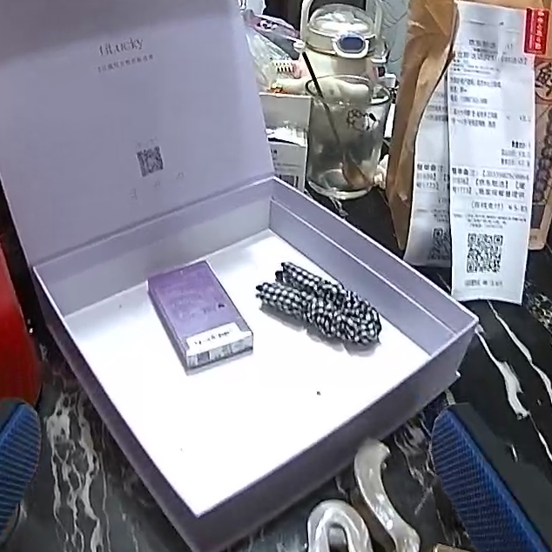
gripper opening for the small purple carton at 206,329 (centimeters): 5.3
the small purple carton at 206,329 depth estimate (centimeters): 37.2
